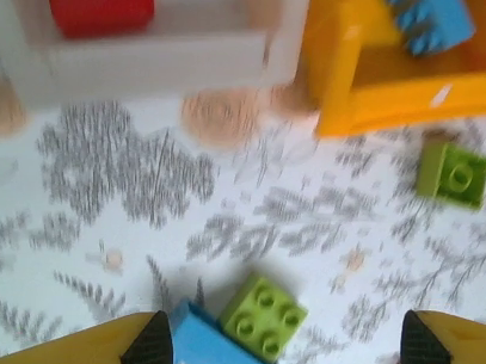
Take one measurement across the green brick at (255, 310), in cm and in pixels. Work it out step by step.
Real span ≈ 3.4 cm
Opposite edges: (235, 295), (290, 337)
Span in pixels = sqrt((290 - 235)^2 + (337 - 295)^2) = 69 px
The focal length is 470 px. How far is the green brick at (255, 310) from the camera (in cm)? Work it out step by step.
Distance from the camera = focal length * real span / span in pixels = 470 * 3.4 / 69 = 23.2 cm
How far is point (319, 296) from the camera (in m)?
0.26
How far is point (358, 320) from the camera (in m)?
0.26
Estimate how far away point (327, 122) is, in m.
0.22
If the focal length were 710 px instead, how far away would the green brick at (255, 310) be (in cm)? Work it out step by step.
Distance from the camera = focal length * real span / span in pixels = 710 * 3.4 / 69 = 35.0 cm
